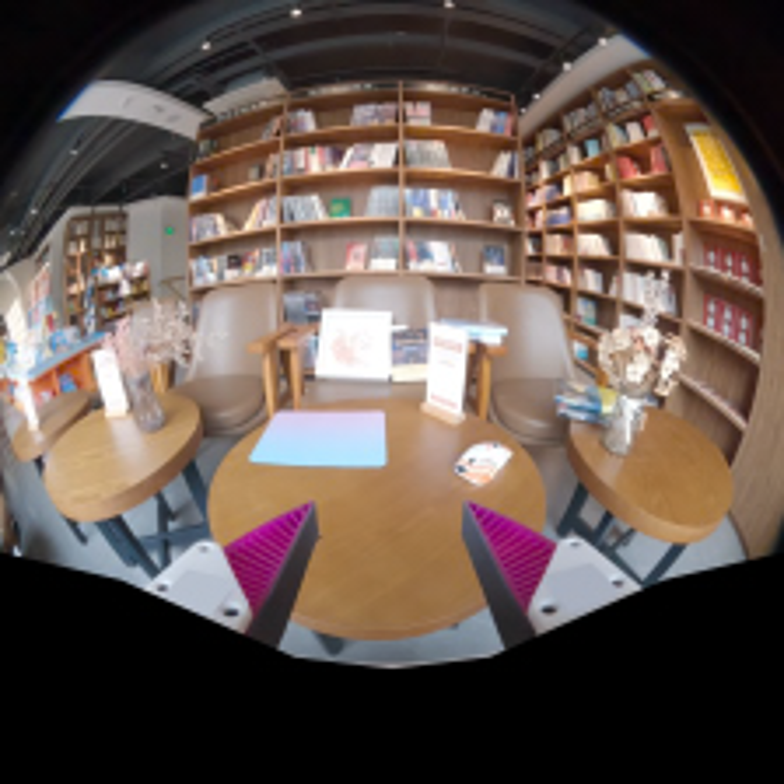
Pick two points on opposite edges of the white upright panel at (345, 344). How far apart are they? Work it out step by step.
True span ≈ 28.0 cm
Endpoints: (320, 344), (390, 344)
Apparent span = 390 - 320 = 70 px
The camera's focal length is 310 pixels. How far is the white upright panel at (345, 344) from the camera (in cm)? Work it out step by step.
Distance = focal length · true span / apparent span = 310 · 28.0 / 70 = 124.0 cm
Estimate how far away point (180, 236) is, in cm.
438.4
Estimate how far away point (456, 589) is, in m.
0.304
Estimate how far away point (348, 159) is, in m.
1.599
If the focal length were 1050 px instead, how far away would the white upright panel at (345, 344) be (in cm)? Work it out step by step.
Distance = focal length · true span / apparent span = 1050 · 28.0 / 70 = 420.0 cm
